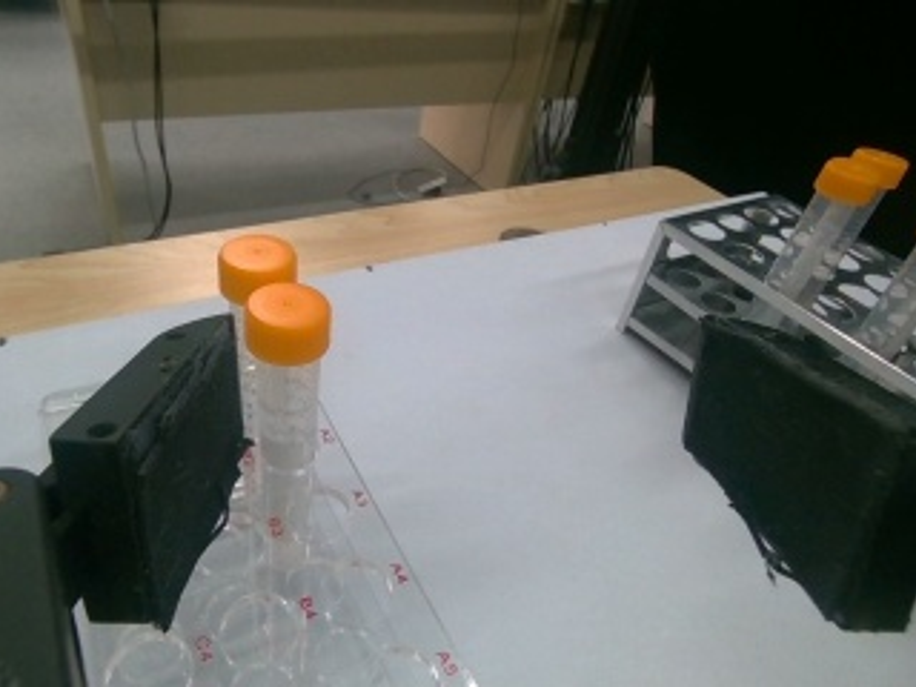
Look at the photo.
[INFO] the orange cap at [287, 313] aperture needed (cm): 1.9
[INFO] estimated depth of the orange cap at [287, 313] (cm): 14.8
